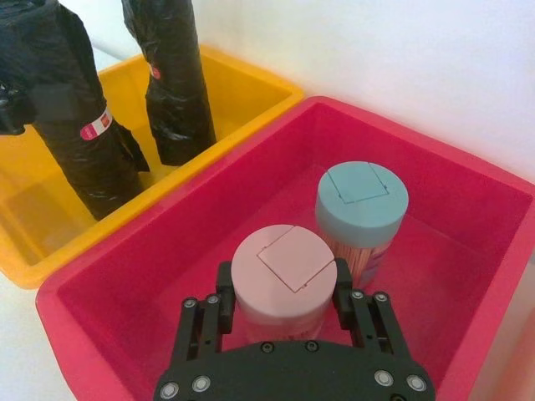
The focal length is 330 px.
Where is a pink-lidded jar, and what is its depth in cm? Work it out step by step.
Location: (282, 263)
Edges: (233, 285), (335, 279)
Size in pixels = √((335 − 233)² + (285 − 279)²) = 102 px
Physical size ≈ 4.5 cm
Depth = focal length × physical size / size in pixels = 330 × 4.5 / 102 = 14.6 cm
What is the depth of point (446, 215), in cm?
24.2
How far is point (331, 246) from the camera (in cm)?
18.7
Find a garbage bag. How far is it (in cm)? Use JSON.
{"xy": [160, 24], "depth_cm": 22.1}
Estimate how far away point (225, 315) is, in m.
0.136
